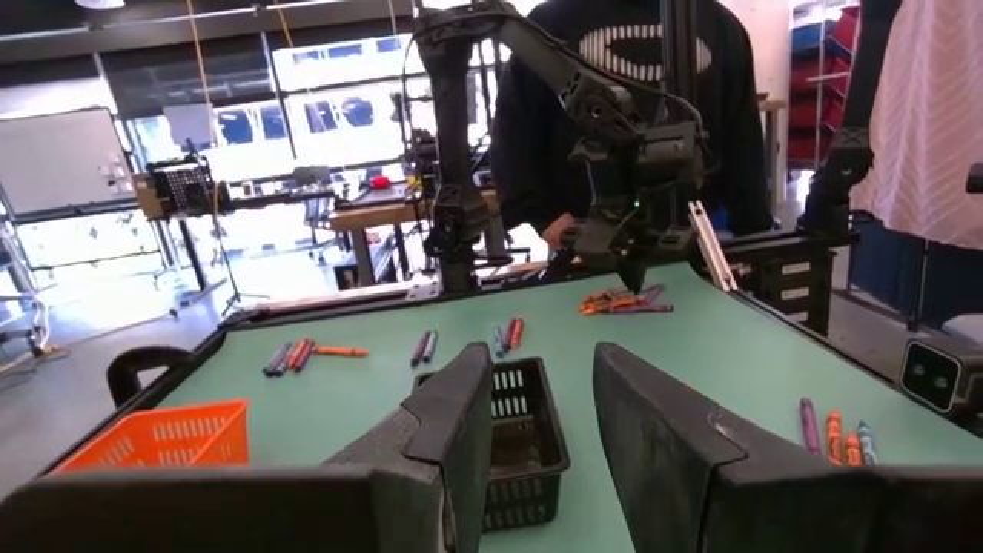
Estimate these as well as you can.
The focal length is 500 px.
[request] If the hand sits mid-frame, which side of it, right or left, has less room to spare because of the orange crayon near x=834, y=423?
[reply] right
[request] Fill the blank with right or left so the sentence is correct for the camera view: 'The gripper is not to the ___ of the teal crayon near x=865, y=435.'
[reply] right
